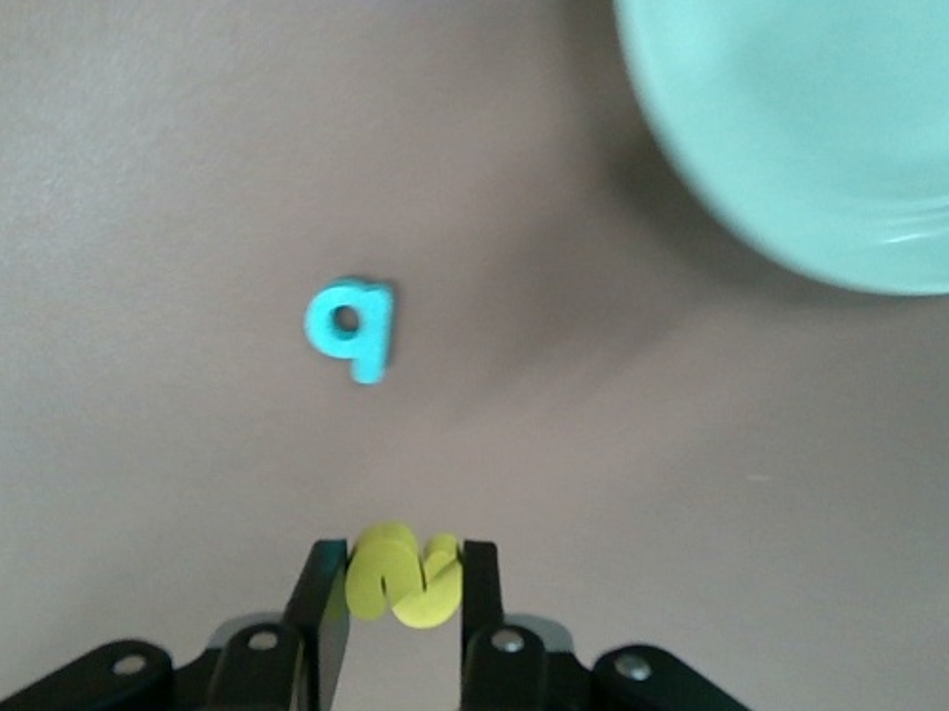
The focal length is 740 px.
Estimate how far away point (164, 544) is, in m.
0.26
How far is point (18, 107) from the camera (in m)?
0.21
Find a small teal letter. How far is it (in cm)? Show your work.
Pixel: (347, 323)
Edge pixels: (306, 326), (390, 335)
Size in the image = sqrt((390 - 306)^2 + (335 - 326)^2) = 84 px
Actual size ≈ 2.6 cm
Distance = focal length * actual size / size in the image = 740 * 2.6 / 84 = 22.9 cm
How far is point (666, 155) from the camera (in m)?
0.22
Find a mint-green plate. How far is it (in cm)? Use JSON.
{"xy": [843, 20], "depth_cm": 20.1}
